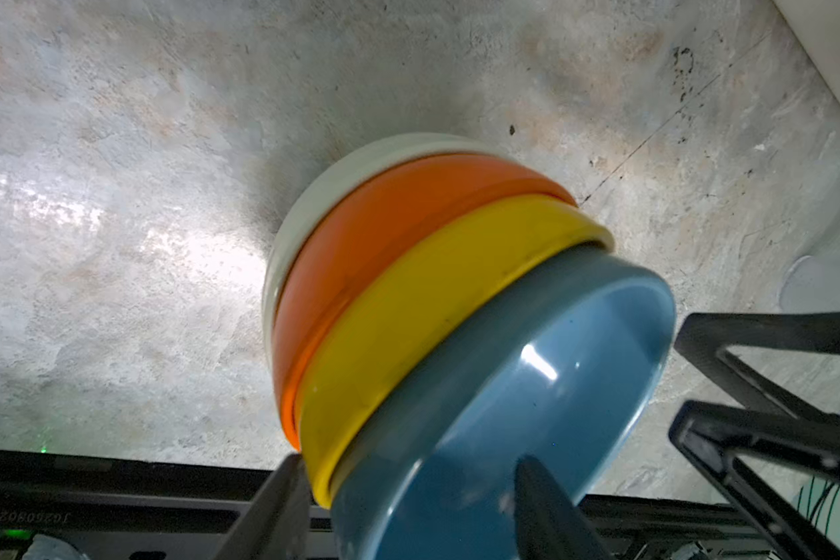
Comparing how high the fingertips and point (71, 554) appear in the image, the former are higher.
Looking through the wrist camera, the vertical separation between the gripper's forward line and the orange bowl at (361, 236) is 3.1cm up.
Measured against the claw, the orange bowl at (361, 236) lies left.
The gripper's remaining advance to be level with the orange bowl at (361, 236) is 4.3cm.
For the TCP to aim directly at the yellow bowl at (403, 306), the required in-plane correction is 0.0cm to the left and 2.3cm up.
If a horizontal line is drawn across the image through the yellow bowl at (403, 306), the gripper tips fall below it.
